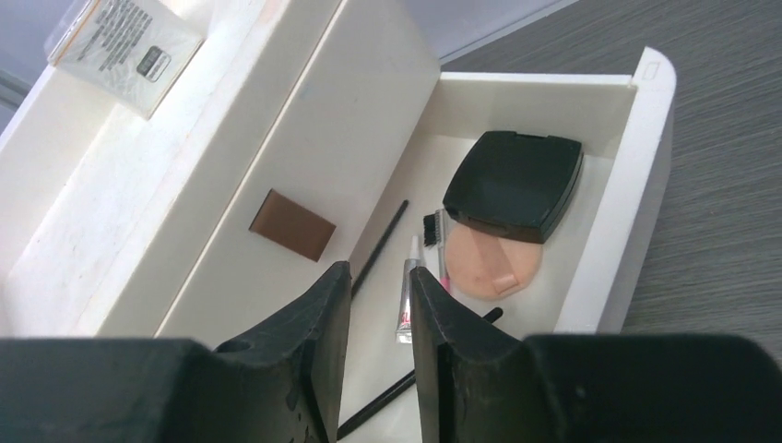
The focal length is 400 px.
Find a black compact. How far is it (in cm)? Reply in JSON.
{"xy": [509, 194], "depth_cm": 22.3}
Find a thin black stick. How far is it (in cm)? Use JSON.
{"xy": [400, 387], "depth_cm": 24.0}
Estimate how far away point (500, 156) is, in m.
0.239
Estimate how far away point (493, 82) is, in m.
0.215
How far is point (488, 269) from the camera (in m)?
0.229
